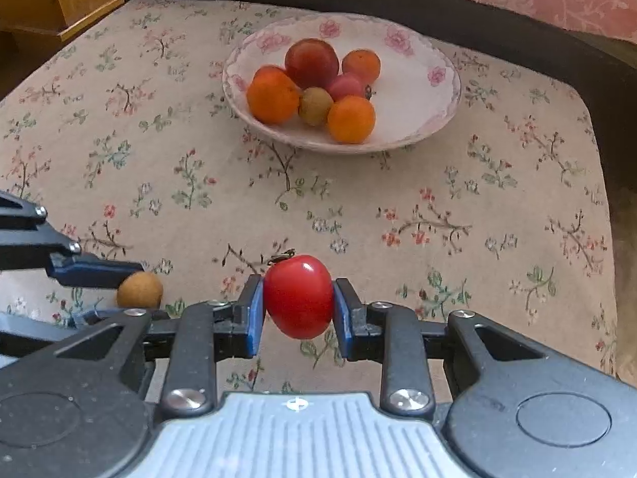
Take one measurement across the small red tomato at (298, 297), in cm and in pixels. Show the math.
Actual span ~ 3.1 cm
Edge pixels: (298, 255), (298, 338)
Apparent span = 338 - 255 = 83 px
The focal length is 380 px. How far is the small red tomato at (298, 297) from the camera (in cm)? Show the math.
Distance from the camera = focal length * actual span / apparent span = 380 * 3.1 / 83 = 14.2 cm
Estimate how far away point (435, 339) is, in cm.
8.7
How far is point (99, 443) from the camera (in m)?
0.041
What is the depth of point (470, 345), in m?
0.072
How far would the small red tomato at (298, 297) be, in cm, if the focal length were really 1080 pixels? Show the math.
Distance from the camera = focal length * actual span / apparent span = 1080 * 3.1 / 83 = 40.3 cm
